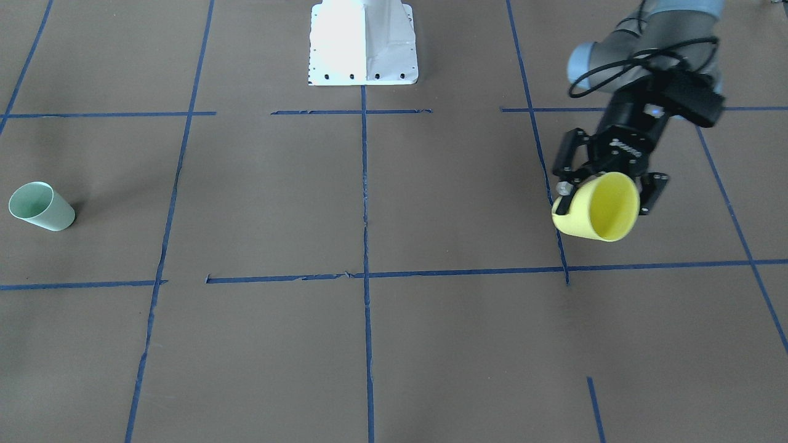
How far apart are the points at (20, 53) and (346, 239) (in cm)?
92.2
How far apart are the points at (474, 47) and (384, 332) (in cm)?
76.1
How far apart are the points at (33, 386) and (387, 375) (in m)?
0.607
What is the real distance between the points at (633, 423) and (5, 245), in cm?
121.6
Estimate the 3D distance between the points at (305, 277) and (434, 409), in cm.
33.9
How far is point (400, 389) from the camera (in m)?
0.752
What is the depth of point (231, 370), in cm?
75.3
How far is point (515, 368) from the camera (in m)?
0.777
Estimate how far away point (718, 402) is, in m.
0.766
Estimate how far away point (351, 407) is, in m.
0.734
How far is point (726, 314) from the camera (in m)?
0.834
